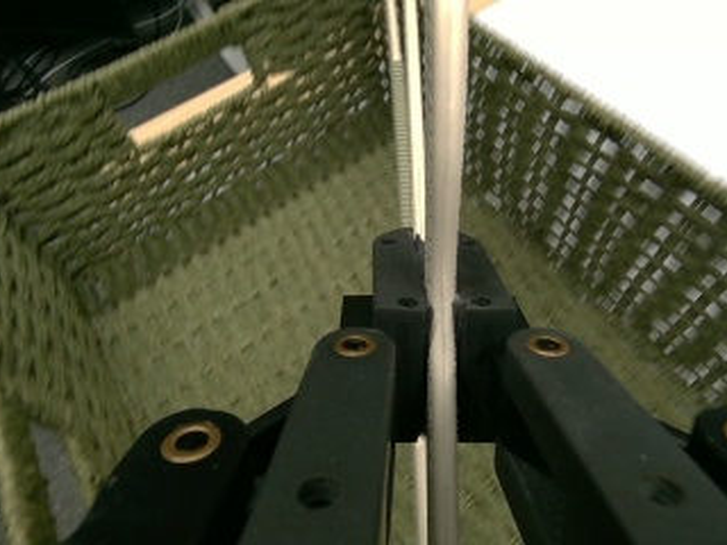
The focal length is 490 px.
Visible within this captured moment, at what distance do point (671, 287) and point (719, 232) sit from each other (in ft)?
0.141

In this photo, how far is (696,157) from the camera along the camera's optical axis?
1.051ft

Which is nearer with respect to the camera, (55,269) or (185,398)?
(185,398)

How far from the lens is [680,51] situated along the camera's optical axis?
0.372 metres

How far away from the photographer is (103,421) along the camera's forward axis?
25.1 cm

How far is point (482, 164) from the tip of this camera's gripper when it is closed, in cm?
21.1

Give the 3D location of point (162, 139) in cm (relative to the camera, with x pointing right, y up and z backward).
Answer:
(-12.0, 7.9, -30.1)

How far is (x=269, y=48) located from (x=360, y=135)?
0.094 meters

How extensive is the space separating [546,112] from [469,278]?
0.548ft

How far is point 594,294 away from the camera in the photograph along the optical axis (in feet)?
0.889

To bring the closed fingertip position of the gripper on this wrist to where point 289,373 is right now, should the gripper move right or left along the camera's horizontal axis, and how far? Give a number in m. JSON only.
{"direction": "left", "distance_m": 0.053}

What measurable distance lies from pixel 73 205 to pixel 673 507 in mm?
329

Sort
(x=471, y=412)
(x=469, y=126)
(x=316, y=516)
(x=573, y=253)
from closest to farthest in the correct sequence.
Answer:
(x=316, y=516) < (x=471, y=412) < (x=573, y=253) < (x=469, y=126)

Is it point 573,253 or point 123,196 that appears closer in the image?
point 573,253

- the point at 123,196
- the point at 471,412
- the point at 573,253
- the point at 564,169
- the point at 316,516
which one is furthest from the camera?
the point at 123,196

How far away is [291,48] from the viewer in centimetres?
30.7

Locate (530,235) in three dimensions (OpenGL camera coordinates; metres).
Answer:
(0.102, 0.023, -0.294)

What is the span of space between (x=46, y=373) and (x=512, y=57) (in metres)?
0.258

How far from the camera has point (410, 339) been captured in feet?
0.275

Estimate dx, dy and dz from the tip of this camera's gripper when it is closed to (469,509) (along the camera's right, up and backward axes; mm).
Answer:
(40, -119, -128)

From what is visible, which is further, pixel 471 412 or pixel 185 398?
pixel 185 398

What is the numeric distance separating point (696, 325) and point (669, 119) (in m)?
0.195

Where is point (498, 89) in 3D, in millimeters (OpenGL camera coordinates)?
(69, 94, -248)

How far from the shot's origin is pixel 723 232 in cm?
17.9

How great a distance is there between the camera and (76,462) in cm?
21.1

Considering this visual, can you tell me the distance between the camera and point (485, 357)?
8.5cm

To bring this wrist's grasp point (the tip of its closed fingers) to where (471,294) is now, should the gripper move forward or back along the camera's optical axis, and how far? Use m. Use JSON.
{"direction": "back", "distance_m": 0.019}
